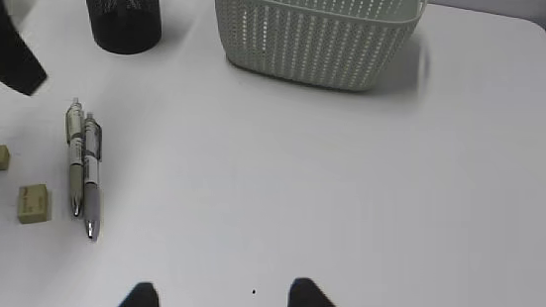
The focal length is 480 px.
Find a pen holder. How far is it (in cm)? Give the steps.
Location: (126, 24)
Edges: (91, 26), (161, 26)
Apparent size = 161 − 91 = 70 px
Real size ≈ 7.1 cm
Depth = focal length × real size / apparent size = 480 × 7.1 / 70 = 48.7 cm
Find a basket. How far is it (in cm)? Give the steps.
Location: (322, 43)
Edges: (223, 45), (401, 45)
Apparent size = 401 − 223 = 178 px
Real size ≈ 17.3 cm
Depth = focal length × real size / apparent size = 480 × 17.3 / 178 = 46.7 cm
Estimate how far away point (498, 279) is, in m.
0.373
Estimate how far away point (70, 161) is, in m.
0.416
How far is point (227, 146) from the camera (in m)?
0.446
